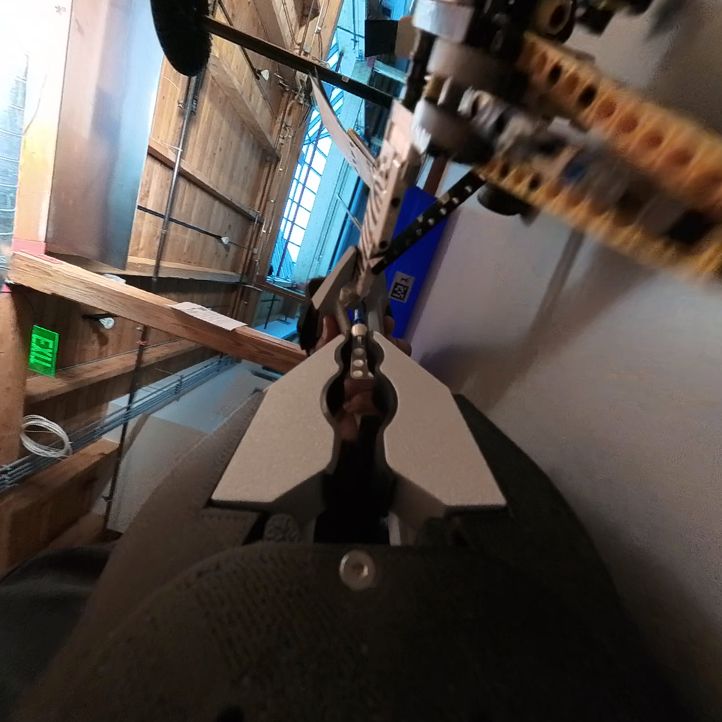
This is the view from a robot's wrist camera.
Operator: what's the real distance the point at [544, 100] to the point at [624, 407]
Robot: About 9.0cm
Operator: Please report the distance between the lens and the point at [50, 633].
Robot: About 23.3cm
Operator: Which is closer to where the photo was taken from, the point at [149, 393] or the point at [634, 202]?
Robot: The point at [634, 202]
